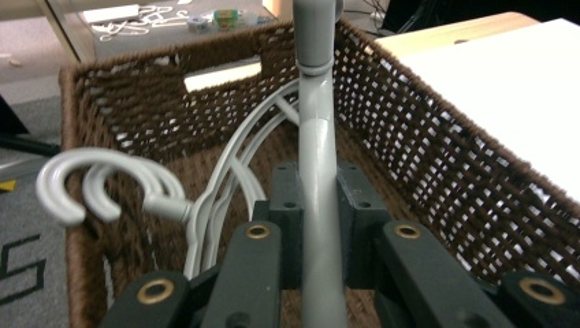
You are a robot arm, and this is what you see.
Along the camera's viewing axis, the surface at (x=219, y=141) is 342 millimeters out.
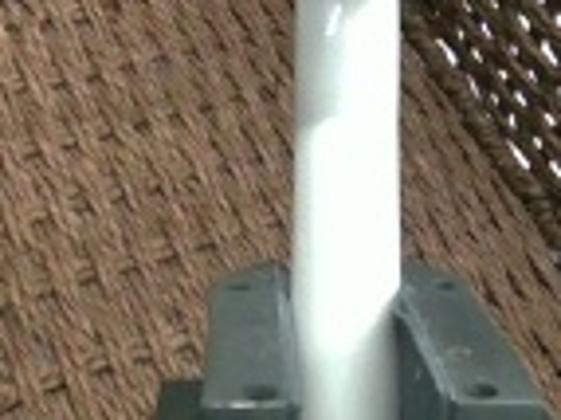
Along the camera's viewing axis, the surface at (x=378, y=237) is 108 millimeters out.
